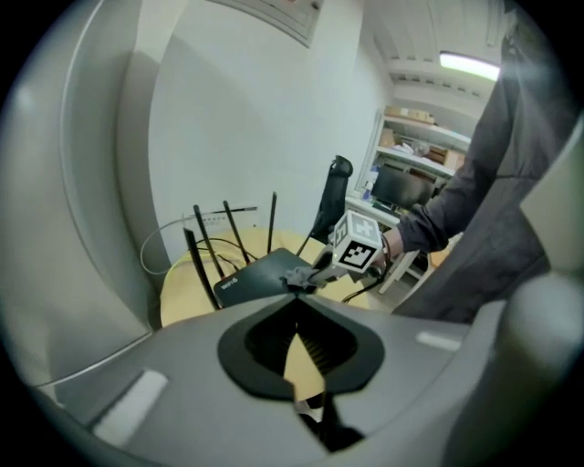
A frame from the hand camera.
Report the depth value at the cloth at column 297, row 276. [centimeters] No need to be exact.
About 31 cm

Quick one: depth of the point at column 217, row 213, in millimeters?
About 485 mm

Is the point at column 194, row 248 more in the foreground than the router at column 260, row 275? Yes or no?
Yes

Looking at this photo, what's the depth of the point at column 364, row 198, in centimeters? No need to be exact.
About 124 cm

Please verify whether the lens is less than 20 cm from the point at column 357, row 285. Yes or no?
No

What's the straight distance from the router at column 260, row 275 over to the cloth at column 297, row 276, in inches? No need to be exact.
About 4 in

